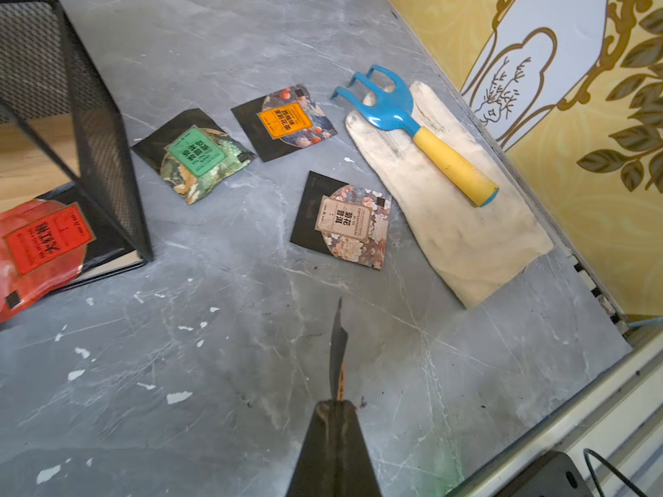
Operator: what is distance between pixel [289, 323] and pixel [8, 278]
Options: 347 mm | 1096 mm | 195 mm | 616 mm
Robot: 195 mm
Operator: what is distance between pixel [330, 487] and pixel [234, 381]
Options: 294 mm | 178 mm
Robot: 178 mm
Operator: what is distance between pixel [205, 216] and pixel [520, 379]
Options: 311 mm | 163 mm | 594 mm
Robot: 311 mm
